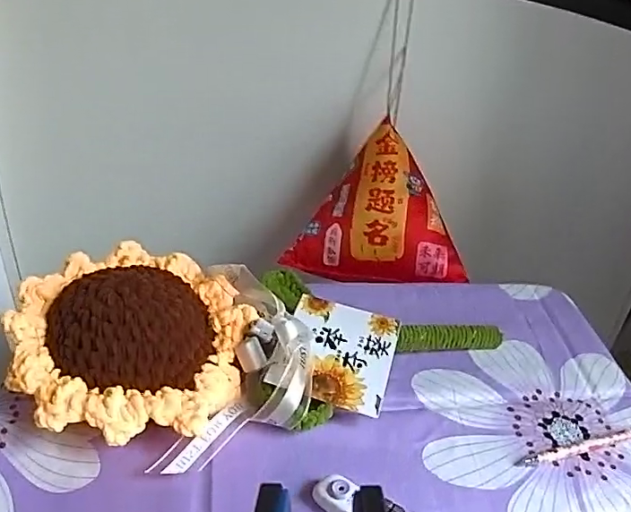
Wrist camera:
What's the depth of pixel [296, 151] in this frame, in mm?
Roughly 703 millimetres from the viewpoint.
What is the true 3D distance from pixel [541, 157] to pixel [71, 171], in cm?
Estimated: 64.9 centimetres.
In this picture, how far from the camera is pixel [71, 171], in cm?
The camera is 66.1 centimetres from pixel [71, 171].
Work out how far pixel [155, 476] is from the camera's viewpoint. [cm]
Looks like 35.2 centimetres.
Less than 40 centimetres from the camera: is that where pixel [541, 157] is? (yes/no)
no
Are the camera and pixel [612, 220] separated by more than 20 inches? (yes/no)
yes
